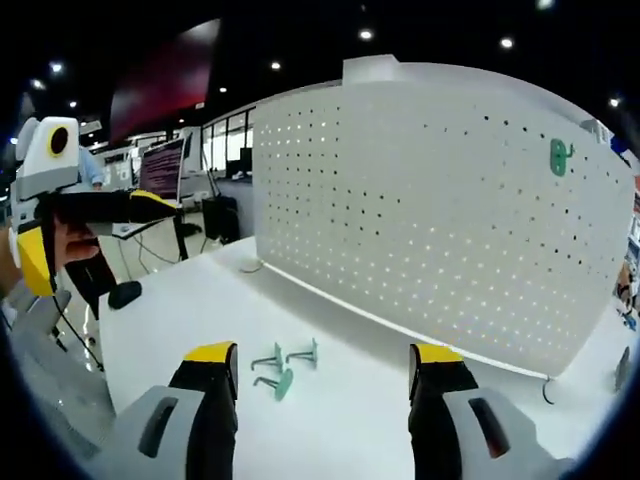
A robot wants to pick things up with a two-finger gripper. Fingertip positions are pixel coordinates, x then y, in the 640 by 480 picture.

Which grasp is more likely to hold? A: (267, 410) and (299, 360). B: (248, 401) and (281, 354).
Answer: A

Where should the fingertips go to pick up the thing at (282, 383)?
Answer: [[273, 380], [296, 389]]

